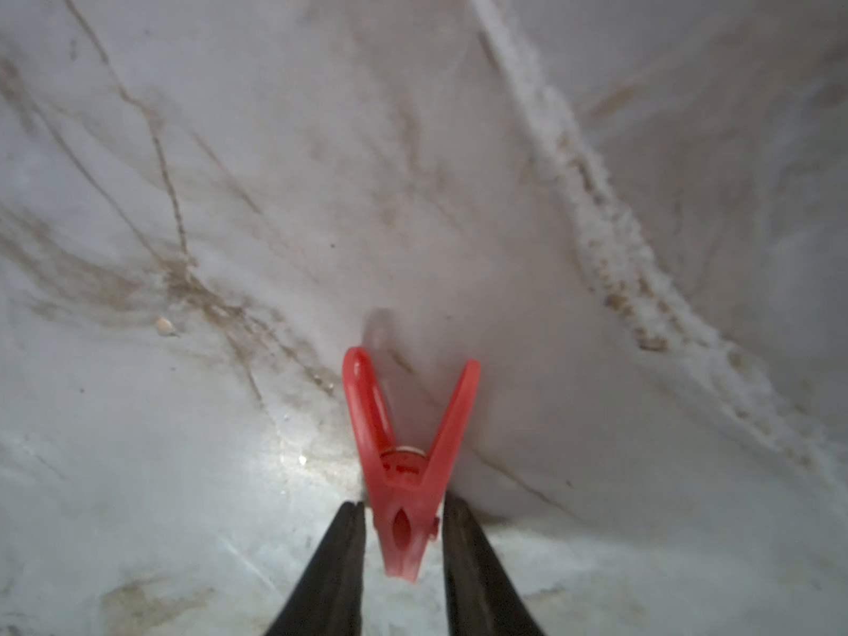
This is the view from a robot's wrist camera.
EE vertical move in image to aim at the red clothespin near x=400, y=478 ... Up
